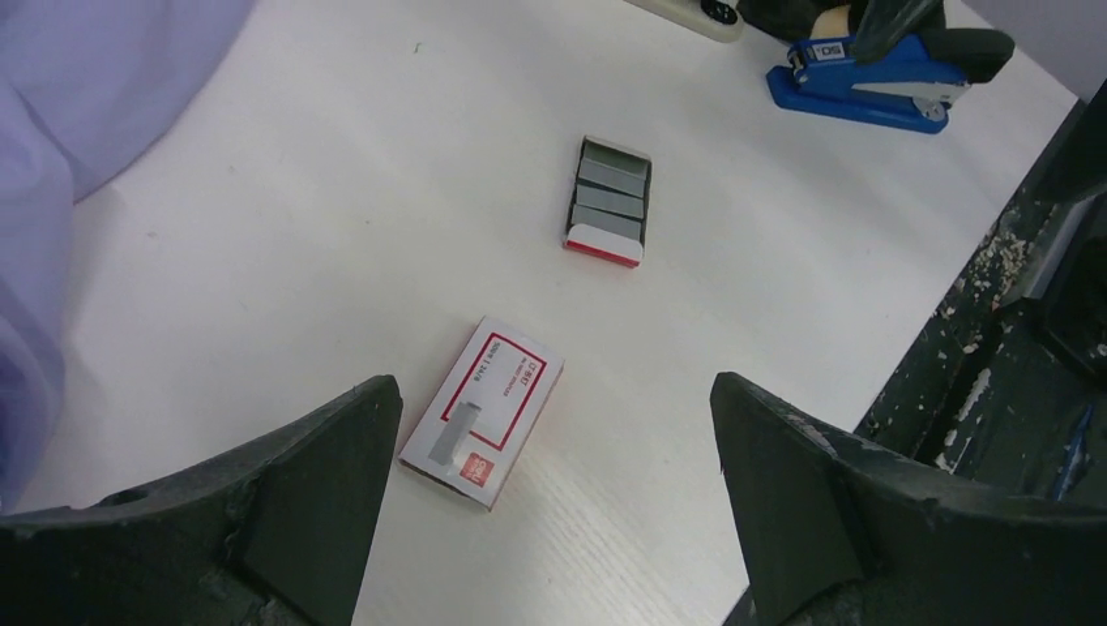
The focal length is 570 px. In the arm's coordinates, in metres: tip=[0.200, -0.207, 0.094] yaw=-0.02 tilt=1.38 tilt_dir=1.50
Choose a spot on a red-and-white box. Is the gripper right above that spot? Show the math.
Red-and-white box: pixel (462, 446)
Spot straight below the gripper: (507, 456)
Error right in the image ≈ -0.017 m
Error up in the image ≈ 0.003 m
Image right, in the arm's axes = (cos(yaw), sin(yaw)) = (cos(-0.02), sin(-0.02)) = (1.000, -0.020)
Image up, in the arm's axes = (-sin(yaw), cos(yaw)) = (0.020, 1.000)
Move = error right × image right + error up × image up = -0.017 × (1.000, -0.020) + 0.003 × (0.020, 1.000) = (-0.017, 0.003) m
Target = tip + move = (0.200, -0.207) + (-0.017, 0.003) = (0.183, -0.204) m
Distance to move = √((-0.017)² + 0.003²) = 0.017 m
Lined up (within 0.02 m)? 0.017 < 0.02, so yes
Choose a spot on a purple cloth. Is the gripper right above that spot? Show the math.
Purple cloth: pixel (109, 61)
Spot straight below the gripper: (507, 456)
Error right in the image ≈ -0.170 m
Error up in the image ≈ 0.141 m
Image right, in the arm's axes = (cos(yaw), sin(yaw)) = (cos(-0.02), sin(-0.02)) = (1.000, -0.020)
Image up, in the arm's axes = (-sin(yaw), cos(yaw)) = (0.020, 1.000)
Move = error right × image right + error up × image up = -0.170 × (1.000, -0.020) + 0.141 × (0.020, 1.000) = (-0.167, 0.144) m
Target = tip + move = (0.200, -0.207) + (-0.167, 0.144) = (0.033, -0.063) m
Distance to move = √((-0.167)² + 0.144²) = 0.221 m
Lined up (within 0.02 m)? 0.221 ≥ 0.02, so no
